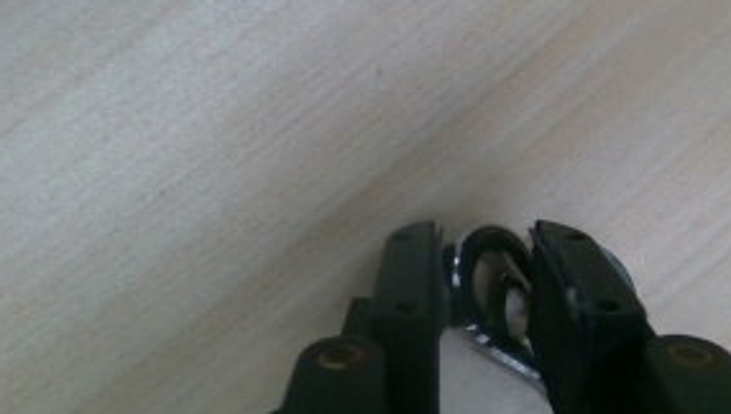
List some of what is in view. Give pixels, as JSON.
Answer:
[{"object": "small silver metal key ring", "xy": [499, 300]}]

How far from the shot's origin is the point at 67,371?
0.350 feet

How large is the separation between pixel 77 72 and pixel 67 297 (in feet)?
0.130

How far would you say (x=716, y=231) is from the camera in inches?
4.75

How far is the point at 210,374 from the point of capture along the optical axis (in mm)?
110

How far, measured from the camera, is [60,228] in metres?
0.104

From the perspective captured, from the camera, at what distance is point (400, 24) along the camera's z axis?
0.107 meters

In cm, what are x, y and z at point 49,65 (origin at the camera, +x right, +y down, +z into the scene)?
(-5.2, -2.4, 10.1)

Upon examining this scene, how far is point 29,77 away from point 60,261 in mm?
32

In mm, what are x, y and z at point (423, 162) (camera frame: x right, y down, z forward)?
(12, -9, 111)

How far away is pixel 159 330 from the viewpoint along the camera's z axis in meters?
0.108

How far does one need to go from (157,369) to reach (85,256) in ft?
0.080

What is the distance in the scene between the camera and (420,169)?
0.363ft

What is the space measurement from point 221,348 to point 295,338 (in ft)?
0.046

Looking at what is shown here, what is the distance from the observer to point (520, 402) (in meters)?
0.119
